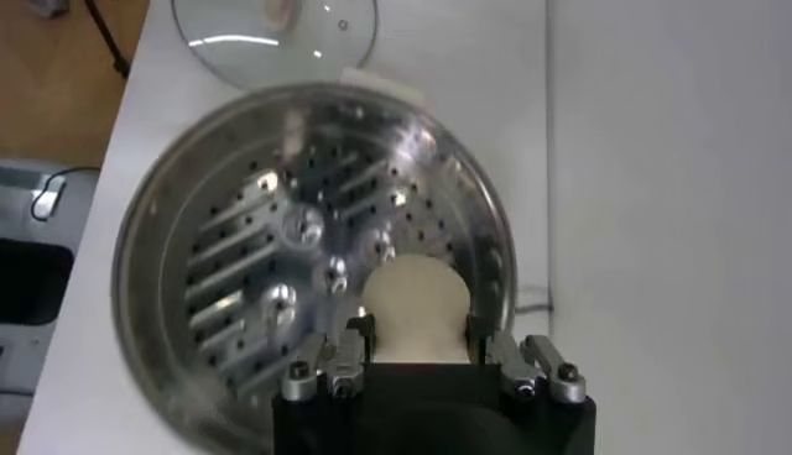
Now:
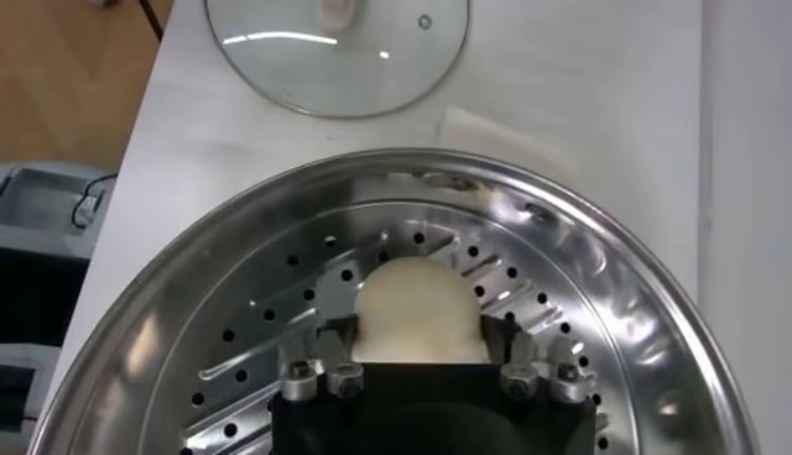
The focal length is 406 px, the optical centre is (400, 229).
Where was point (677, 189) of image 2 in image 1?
[532, 143]
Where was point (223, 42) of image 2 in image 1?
[188, 43]
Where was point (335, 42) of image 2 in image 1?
[277, 43]
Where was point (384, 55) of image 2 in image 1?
[317, 54]
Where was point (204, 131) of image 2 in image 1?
[178, 107]
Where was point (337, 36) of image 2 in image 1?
[277, 37]
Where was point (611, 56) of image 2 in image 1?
[483, 50]
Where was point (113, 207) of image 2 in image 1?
[107, 164]
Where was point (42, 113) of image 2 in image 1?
out of view
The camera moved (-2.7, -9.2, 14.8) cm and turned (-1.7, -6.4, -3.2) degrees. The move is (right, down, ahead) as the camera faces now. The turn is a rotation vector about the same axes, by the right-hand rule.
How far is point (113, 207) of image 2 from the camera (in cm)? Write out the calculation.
Same point in image 1: (107, 164)
Lens distortion: small
Without the rotation = (107, 164) rotated by (1.7, 6.4, 3.2) degrees = (174, 142)
Shift in y = 142 - 207 = -65 px
Pixels from centre = 142 - 229 = -87 px
Depth = (focal length × move down - pixels from centre × move ahead) / shift = (406 × (-9.2) - (-87) × 14.8) / (-65) = (-3735.2 - (-1287.6)) / (-65) = -2447.6 / (-65) = 37.7 cm
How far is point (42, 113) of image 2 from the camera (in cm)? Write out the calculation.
Same point in image 1: out of view, so can't triangulate
Depth ≈ 108.0 cm
